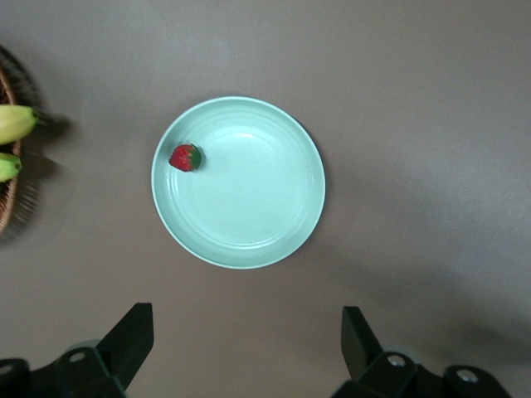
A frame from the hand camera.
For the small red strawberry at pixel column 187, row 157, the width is 3.2 centimetres.
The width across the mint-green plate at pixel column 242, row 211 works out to 19.8 centimetres.
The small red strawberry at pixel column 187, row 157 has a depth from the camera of 35.4 centimetres.
